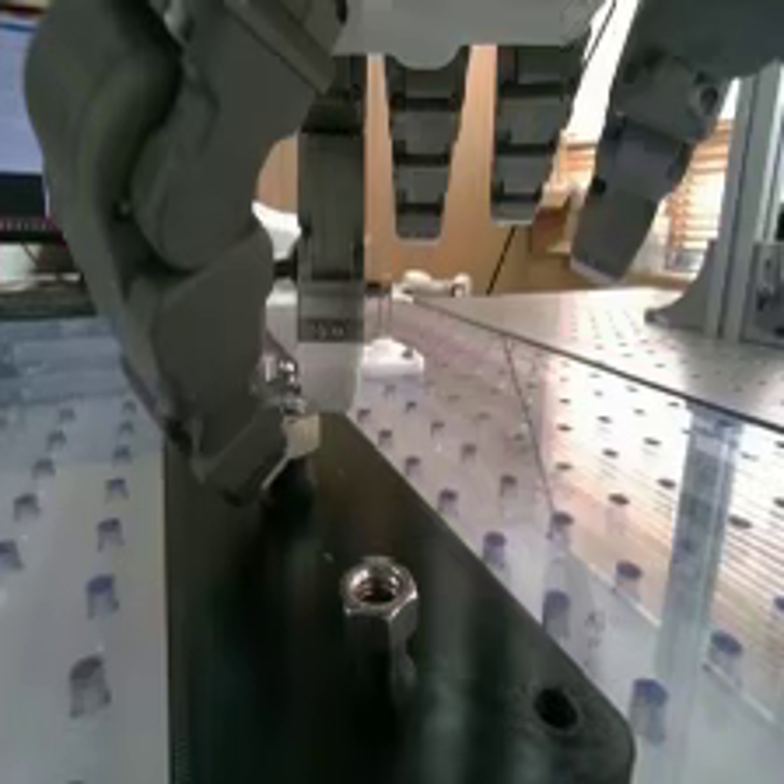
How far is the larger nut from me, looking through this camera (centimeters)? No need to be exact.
About 8 cm
